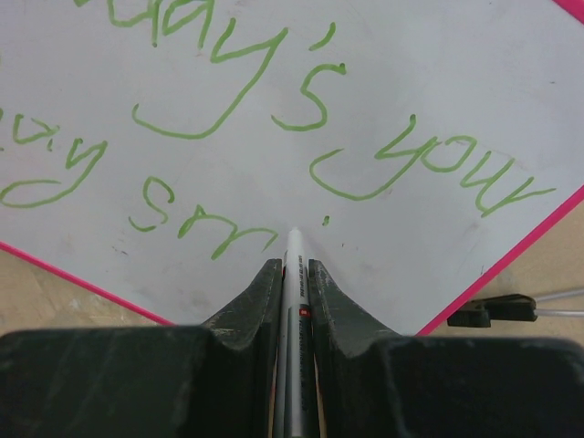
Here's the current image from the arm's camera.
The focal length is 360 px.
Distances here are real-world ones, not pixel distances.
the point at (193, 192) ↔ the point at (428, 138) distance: 13.0cm
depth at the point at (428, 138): 17.7cm
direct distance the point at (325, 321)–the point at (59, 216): 21.3cm
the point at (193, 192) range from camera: 20.6cm
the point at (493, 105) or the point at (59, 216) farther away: The point at (59, 216)
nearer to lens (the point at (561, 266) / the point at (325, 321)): The point at (325, 321)
